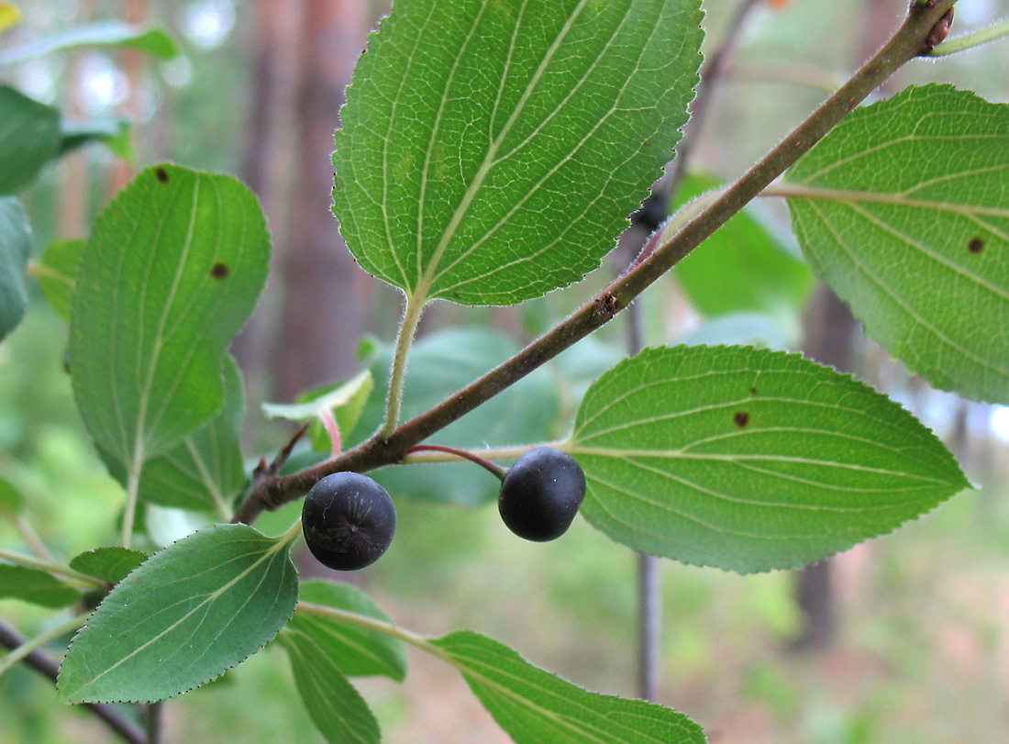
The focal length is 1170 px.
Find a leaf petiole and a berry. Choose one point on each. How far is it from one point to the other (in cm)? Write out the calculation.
Leaf petiole: at (402, 361), depth ≈ 9.7 cm
Berry: at (349, 521), depth ≈ 9.0 cm
Gap across the image ≈ 1.3 cm
Depth gap = 9.7 − 9.0 = 0.7 cm
Distance = √(gap across the image² + depth gap²) = √(1.3² + 0.7²) = 1.5 cm
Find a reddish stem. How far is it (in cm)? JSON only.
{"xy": [463, 455], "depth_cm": 9.7}
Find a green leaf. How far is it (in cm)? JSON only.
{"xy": [752, 459], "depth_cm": 10.5}
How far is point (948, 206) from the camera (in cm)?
10.2
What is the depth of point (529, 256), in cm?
9.5
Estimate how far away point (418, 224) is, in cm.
9.5
